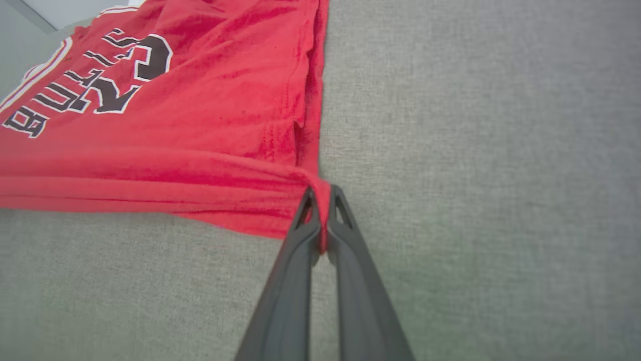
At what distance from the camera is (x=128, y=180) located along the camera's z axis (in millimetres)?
175

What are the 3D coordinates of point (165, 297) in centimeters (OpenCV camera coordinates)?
(-9.7, 7.5, 15.1)

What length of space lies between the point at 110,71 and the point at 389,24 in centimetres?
26.2

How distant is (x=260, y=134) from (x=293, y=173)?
0.141 ft

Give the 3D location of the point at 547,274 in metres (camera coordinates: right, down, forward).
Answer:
(0.108, 0.046, 0.113)

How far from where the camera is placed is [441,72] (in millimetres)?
166

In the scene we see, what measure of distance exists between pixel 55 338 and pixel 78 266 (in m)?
0.051

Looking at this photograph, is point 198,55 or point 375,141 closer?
point 375,141

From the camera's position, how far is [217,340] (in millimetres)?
136

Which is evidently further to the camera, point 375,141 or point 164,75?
point 164,75

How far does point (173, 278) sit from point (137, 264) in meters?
0.033

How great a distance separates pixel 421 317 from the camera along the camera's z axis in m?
0.118

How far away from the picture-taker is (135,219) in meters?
0.175

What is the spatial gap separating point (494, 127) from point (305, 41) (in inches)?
5.82

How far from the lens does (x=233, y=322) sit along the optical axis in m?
0.136

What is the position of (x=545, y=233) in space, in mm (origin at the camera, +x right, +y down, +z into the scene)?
(112, 28, 118)

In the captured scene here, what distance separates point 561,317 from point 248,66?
243mm

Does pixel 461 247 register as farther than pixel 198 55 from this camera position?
No

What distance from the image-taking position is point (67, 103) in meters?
0.230

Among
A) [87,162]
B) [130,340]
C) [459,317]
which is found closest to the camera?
[459,317]

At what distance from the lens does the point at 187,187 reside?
162 millimetres

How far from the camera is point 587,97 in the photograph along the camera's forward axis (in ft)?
0.457

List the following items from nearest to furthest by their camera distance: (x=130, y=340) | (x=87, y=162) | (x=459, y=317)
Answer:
1. (x=459, y=317)
2. (x=130, y=340)
3. (x=87, y=162)
